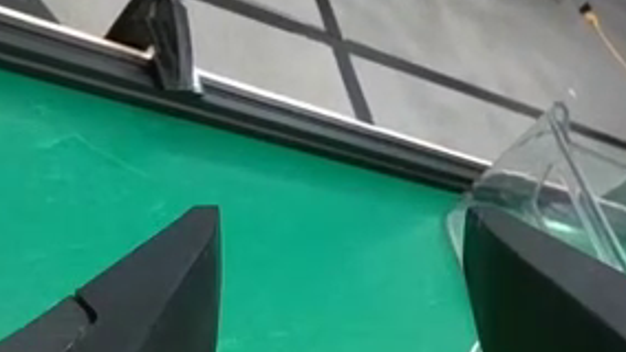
What's the spatial distance between the spot at pixel x=320, y=60 and the spot at pixel x=367, y=102 in meters? 0.189 m
distance the spot at pixel x=146, y=3 and the spot at pixel x=437, y=271
Report lengths in meters. 0.238 m
Estimate how far from the lens the spot at pixel x=437, y=271 is. Report lengths in meters. 0.449 m
How far is the spot at pixel x=367, y=102 from where the picture was taken in meters? 2.168 m
I'm checking: the spot at pixel x=305, y=328 further than 0.2 m from the camera? Yes
